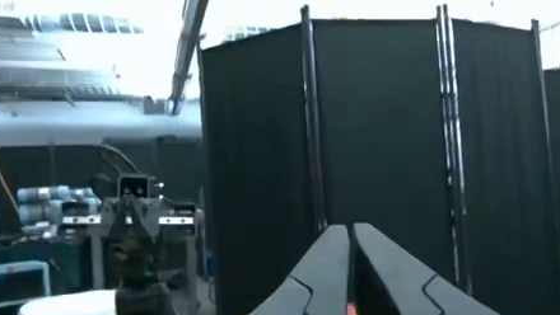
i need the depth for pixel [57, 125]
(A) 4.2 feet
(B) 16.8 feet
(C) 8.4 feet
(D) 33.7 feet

B

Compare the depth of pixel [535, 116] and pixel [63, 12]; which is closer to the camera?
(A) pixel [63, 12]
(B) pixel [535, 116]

B

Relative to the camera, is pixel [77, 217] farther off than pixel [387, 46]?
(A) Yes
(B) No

B

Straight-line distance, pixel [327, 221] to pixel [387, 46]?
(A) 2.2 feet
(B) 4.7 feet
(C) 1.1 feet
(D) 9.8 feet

A

